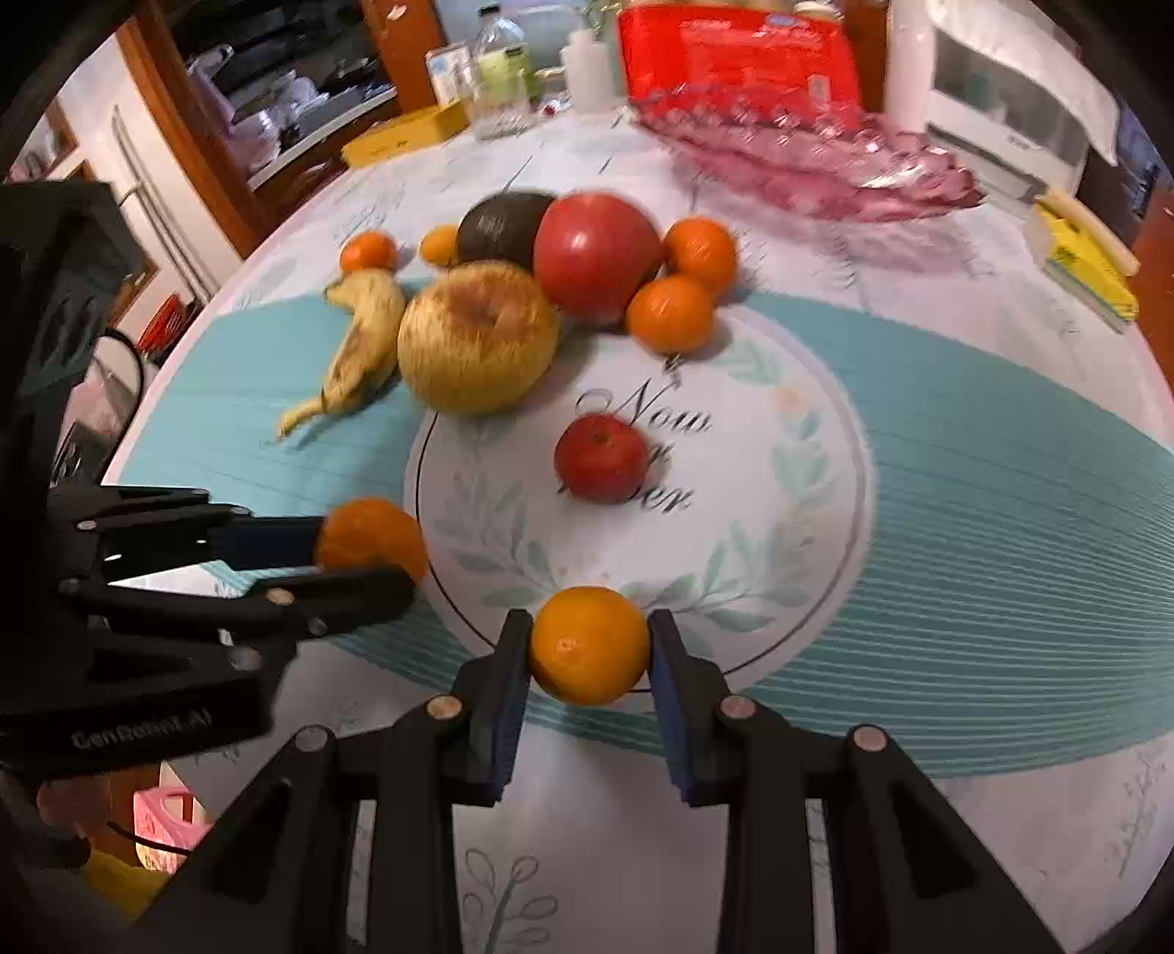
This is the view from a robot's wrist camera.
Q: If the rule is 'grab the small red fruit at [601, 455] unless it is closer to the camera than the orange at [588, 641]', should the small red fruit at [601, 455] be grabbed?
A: yes
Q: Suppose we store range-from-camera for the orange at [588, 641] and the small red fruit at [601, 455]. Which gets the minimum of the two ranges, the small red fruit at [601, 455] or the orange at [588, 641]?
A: the orange
